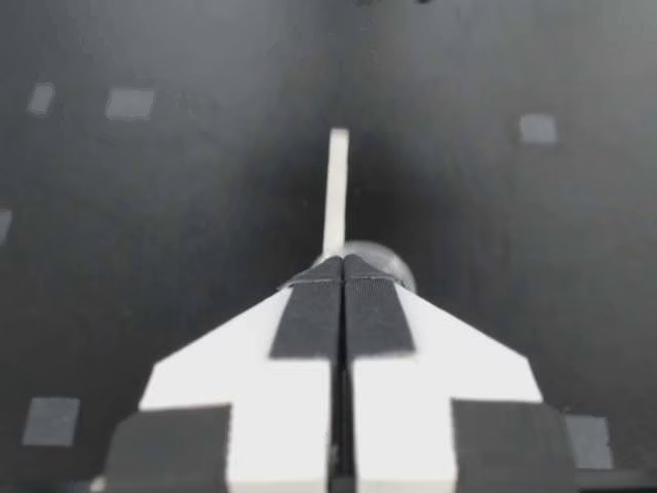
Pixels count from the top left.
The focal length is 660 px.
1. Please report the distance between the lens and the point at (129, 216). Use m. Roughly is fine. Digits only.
0.31
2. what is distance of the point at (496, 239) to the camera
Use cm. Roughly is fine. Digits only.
31
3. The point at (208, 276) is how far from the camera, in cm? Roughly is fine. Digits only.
29
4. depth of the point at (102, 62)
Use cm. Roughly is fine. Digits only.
36
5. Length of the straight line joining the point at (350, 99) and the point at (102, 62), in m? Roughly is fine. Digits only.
0.14
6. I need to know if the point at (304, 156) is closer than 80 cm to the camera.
Yes.
